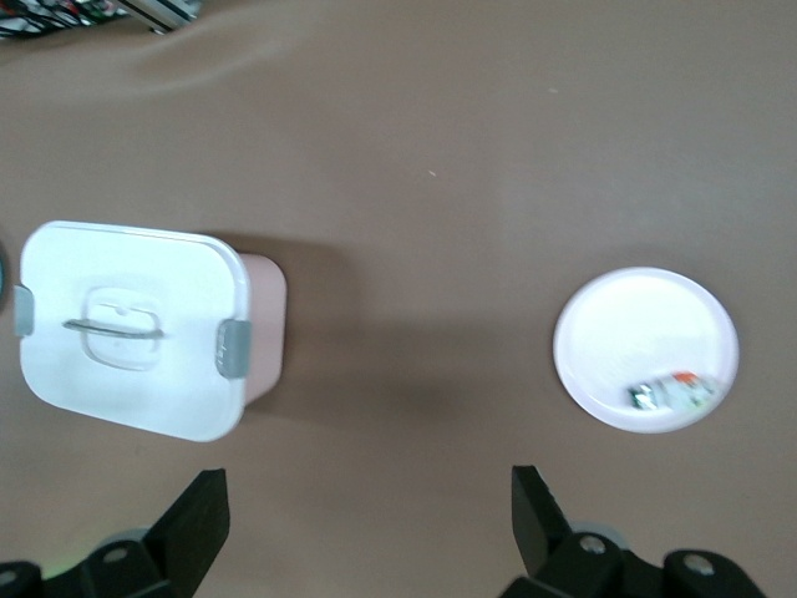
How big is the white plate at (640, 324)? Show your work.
True size ≈ 18.5 cm
Edge pixels: (646, 268), (646, 431)
Size in the image = 431 - 268 = 163 px
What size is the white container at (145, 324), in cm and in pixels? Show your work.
True size ≈ 34.0 cm
Edge pixels: (14, 316), (282, 347)
Size in the image = sqrt((282 - 14)^2 + (347 - 316)^2) = 270 px
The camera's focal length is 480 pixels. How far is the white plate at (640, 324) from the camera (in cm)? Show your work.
Distance from the camera = focal length * true size / size in the image = 480 * 18.5 / 163 = 54.5 cm
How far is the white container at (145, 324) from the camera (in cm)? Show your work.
Distance from the camera = focal length * true size / size in the image = 480 * 34.0 / 270 = 60.4 cm
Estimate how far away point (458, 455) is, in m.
0.625
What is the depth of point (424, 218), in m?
0.613
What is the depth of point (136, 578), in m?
0.096
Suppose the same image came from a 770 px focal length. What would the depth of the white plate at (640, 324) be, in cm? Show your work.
Distance from the camera = focal length * true size / size in the image = 770 * 18.5 / 163 = 87.4 cm
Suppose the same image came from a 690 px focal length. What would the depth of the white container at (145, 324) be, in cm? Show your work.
Distance from the camera = focal length * true size / size in the image = 690 * 34.0 / 270 = 86.9 cm
